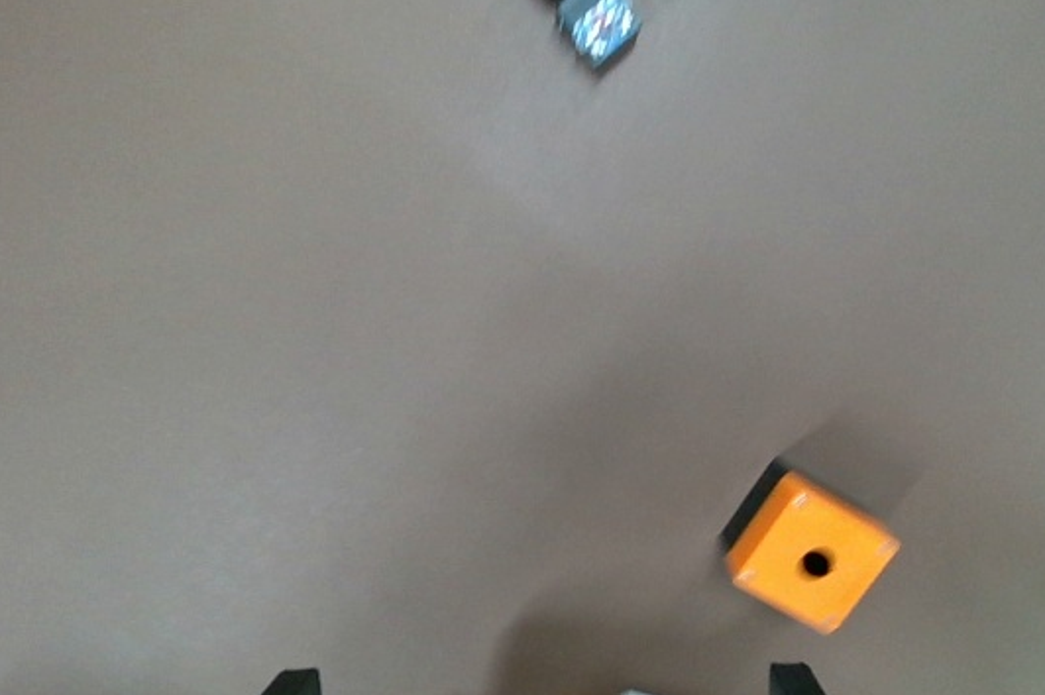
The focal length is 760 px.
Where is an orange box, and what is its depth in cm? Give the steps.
Pixel: (808, 556)
Edges: (741, 513), (866, 591)
Size in pixels = √((866 − 741)² + (591 − 513)²) = 147 px
True size ≈ 9.5 cm
Distance = focal length × true size ÷ size in pixels = 760 × 9.5 ÷ 147 = 49.1 cm
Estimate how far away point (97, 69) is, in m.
0.449
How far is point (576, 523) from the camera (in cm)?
53.4
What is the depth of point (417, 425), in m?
0.514
